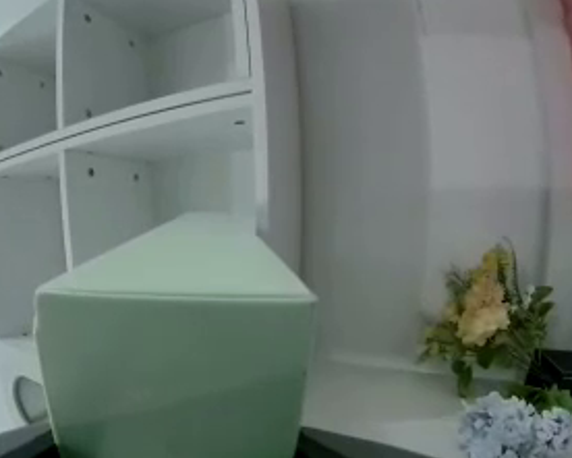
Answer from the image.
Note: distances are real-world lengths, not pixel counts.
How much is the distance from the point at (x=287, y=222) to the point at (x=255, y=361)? 39.0 cm
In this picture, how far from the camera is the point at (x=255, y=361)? 5.9 cm
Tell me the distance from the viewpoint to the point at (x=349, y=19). 54.3 cm
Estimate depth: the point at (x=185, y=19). 56.4 cm
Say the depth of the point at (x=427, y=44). 52.0 cm
